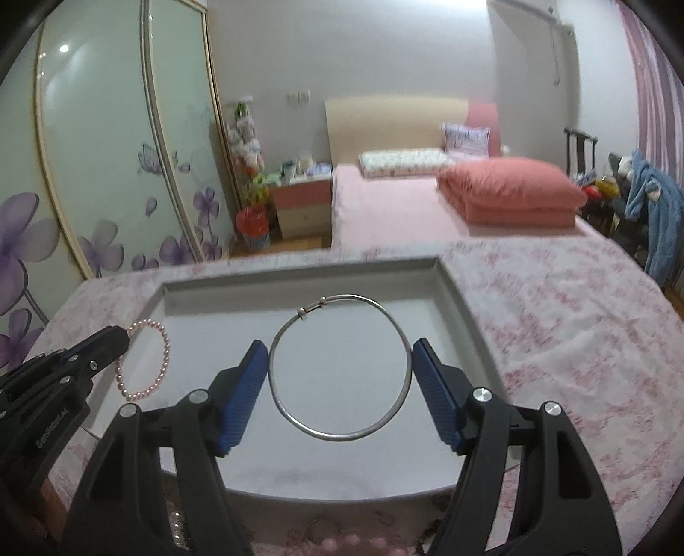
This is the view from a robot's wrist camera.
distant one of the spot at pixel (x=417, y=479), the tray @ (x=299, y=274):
The tray @ (x=299, y=274)
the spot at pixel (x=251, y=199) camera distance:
1985 mm
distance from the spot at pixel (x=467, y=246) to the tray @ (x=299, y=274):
225 mm
